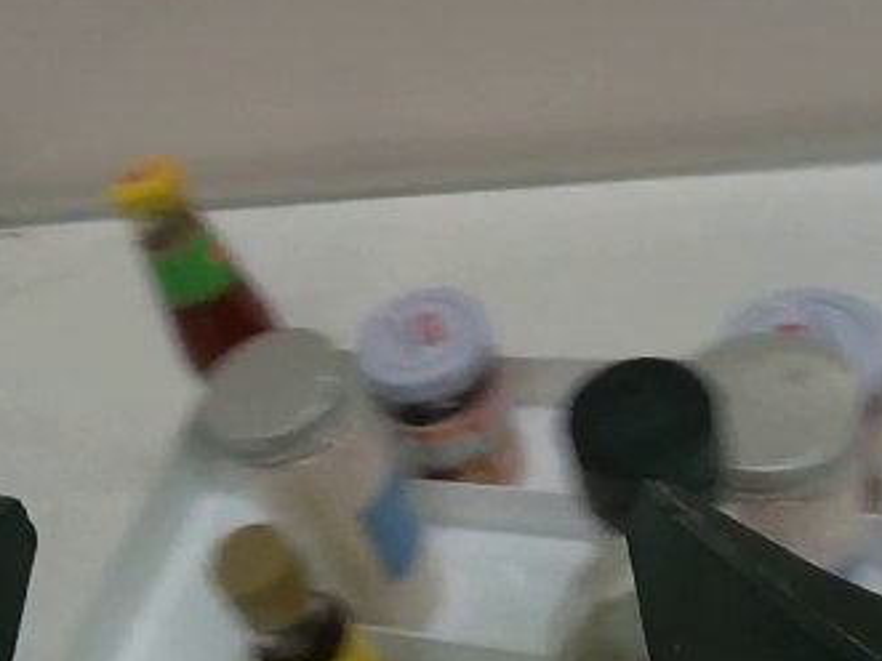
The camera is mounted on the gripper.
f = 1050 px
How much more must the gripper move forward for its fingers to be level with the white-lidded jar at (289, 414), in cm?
about 15.3 cm
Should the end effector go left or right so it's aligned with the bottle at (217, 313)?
left
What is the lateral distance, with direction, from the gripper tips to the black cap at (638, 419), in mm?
57 mm to the right
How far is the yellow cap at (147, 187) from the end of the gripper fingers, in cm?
about 33.7 cm
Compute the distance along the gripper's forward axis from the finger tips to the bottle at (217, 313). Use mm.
about 263 mm
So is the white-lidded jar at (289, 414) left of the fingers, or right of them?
left
